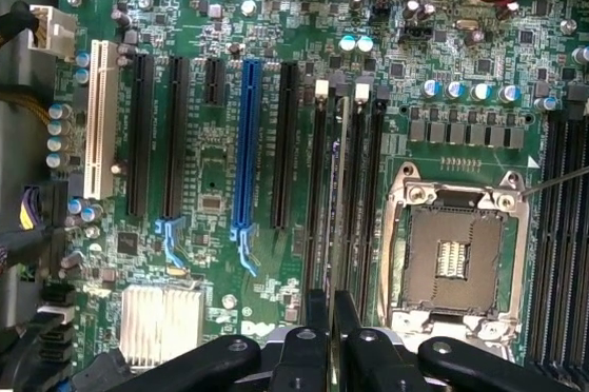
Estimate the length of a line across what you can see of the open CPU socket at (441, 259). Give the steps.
Real size ≈ 7.8 cm
Edges: (380, 254), (524, 267)
Apparent size = √((524 - 380)² + (267 - 254)²) = 145 px
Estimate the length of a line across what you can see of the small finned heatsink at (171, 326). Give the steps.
Real size ≈ 4.5 cm
Edges: (121, 324), (202, 328)
Apparent size = √((202 - 121)² + (328 - 324)²) = 81 px
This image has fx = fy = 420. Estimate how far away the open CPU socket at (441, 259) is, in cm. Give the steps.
Depth = focal length · real size / apparent size = 420 · 7.8 / 145 = 22.6 cm
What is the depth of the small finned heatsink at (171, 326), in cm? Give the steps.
Depth = focal length · real size / apparent size = 420 · 4.5 / 81 = 23.3 cm
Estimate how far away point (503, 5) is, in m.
0.218
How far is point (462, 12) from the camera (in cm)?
22.2
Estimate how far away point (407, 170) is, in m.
0.227
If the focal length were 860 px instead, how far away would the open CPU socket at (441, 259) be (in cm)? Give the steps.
Depth = focal length · real size / apparent size = 860 · 7.8 / 145 = 46.3 cm
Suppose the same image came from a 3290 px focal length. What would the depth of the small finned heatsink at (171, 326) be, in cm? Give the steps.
Depth = focal length · real size / apparent size = 3290 · 4.5 / 81 = 182.8 cm
